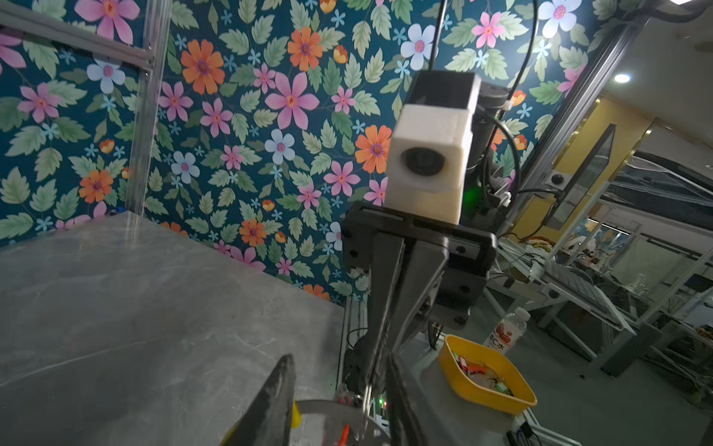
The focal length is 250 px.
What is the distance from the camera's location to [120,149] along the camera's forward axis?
26.96 inches

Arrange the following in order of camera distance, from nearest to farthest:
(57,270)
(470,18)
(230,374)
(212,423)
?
(212,423) → (230,374) → (57,270) → (470,18)

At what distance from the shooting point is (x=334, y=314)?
0.727 metres

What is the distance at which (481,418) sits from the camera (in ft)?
2.022

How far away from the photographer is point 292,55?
0.634 metres

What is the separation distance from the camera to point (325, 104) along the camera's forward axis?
2.173 feet

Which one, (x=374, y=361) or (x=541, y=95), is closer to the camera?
(x=374, y=361)

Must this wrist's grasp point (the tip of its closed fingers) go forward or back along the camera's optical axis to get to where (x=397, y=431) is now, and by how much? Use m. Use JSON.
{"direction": "back", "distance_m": 0.018}

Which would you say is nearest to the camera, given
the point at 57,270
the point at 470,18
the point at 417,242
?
the point at 417,242

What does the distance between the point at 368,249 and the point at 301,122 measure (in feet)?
1.925

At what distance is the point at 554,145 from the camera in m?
0.615

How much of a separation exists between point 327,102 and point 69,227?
0.696m

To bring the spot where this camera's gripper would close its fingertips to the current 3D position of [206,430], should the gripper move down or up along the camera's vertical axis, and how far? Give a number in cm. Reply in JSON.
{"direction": "down", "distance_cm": 24.3}

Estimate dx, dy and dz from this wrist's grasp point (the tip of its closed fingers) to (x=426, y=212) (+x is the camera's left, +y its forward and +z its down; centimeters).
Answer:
(-5.9, 7.8, -6.0)

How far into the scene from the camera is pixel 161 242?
682 mm

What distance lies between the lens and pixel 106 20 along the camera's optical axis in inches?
21.04

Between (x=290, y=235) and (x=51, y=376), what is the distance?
1.746 feet

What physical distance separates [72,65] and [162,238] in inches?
15.56

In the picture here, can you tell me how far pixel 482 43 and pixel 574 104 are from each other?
257 millimetres

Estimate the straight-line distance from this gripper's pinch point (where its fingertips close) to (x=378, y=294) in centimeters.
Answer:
5.6

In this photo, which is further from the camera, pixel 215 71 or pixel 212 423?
pixel 215 71

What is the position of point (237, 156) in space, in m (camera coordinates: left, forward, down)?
(0.306, 0.727, -0.189)

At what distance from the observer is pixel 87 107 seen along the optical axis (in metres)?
0.567

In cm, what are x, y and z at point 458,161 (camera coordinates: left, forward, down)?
(-5.1, 10.9, -2.6)

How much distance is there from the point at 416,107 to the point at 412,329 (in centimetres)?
12.3

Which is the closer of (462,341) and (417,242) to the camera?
(417,242)

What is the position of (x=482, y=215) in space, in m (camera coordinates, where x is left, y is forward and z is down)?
(-0.148, 0.262, -0.010)
